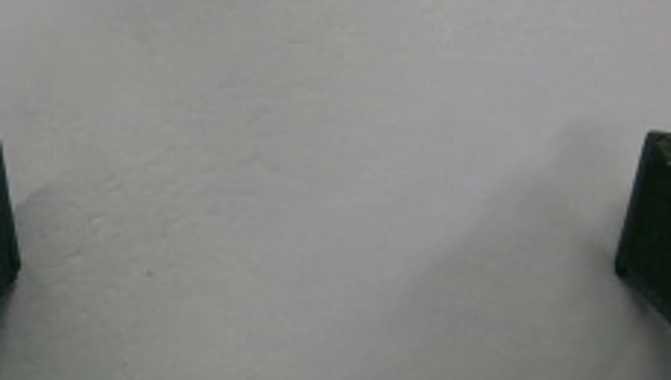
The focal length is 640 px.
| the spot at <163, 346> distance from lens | 9.0 centimetres |
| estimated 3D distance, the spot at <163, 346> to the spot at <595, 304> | 6.4 centimetres |
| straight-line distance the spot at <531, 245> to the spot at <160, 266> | 5.7 centimetres |
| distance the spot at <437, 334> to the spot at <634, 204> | 3.2 centimetres |
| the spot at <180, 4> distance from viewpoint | 11.2 centimetres |
